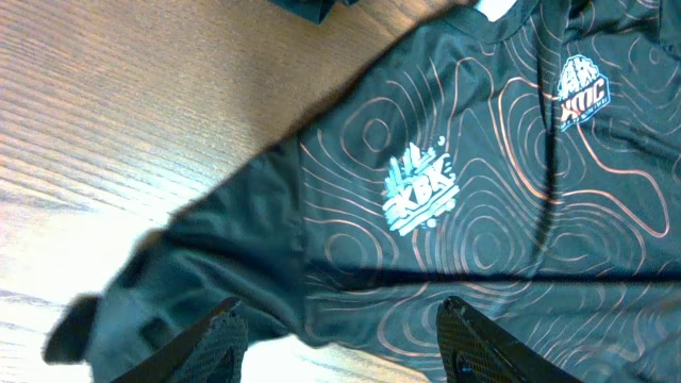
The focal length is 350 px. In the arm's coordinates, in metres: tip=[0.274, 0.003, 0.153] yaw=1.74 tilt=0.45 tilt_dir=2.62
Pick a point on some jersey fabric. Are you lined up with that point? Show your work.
Jersey fabric: at (479, 184)
Where the gripper would land: (276, 213)
Offset right in the image: about 0.174 m
Offset up in the image: about 0.018 m
Image right, in the arm's axes = (cos(yaw), sin(yaw)) = (cos(1.74), sin(1.74)) = (-0.168, 0.986)
Image up, in the arm's axes = (-sin(yaw), cos(yaw)) = (-0.986, -0.168)
Move = offset right * image right + offset up * image up = 0.174 * (-0.168, 0.986) + 0.018 * (-0.986, -0.168) = (-0.047, 0.169) m
New position = tip + move = (0.274, 0.003) + (-0.047, 0.169) = (0.227, 0.172) m
Distance to move = sqrt((-0.047)^2 + 0.169^2) = 0.175 m
Lined up (within 0.02 m)? 0.175 >= 0.02, so no
